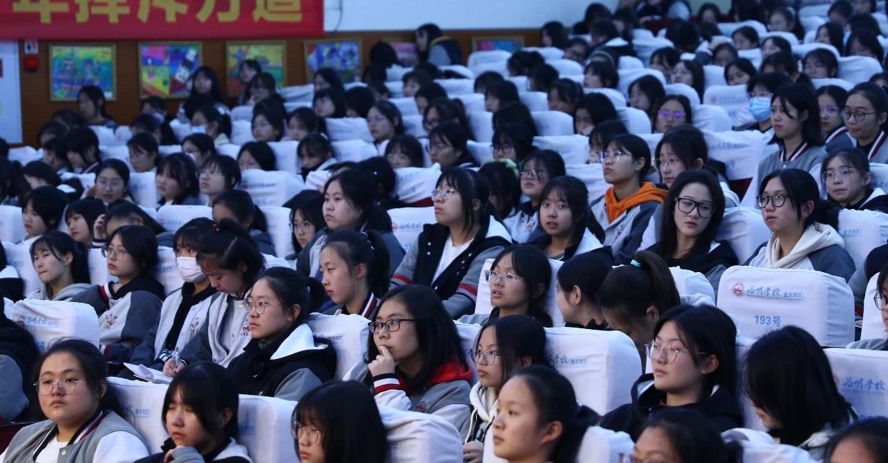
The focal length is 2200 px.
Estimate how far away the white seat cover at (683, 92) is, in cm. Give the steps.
Opposite edges: (664, 87), (700, 103)
Physical size ≈ 25.1 cm
Apparent size = √((700 − 664)² + (103 − 87)²) = 39 px
Distance = focal length × physical size / apparent size = 2200 × 25.1 / 39 = 1415.9 cm
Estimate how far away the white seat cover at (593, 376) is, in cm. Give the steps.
Opposite edges: (551, 363), (642, 364)
Physical size ≈ 22.6 cm
Apparent size = √((642 − 551)² + (364 − 363)²) = 91 px
Distance = focal length × physical size / apparent size = 2200 × 22.6 / 91 = 546.4 cm
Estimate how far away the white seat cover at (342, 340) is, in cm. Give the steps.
Opposite edges: (340, 314), (340, 379)
Physical size ≈ 19.0 cm
Apparent size = 379 − 314 = 65 px
Distance = focal length × physical size / apparent size = 2200 × 19.0 / 65 = 643.1 cm
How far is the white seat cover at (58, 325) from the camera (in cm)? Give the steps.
Opposite edges: (6, 315), (99, 320)
Physical size ≈ 31.3 cm
Apparent size = √((99 − 6)² + (320 − 315)²) = 93 px
Distance = focal length × physical size / apparent size = 2200 × 31.3 / 93 = 740.4 cm
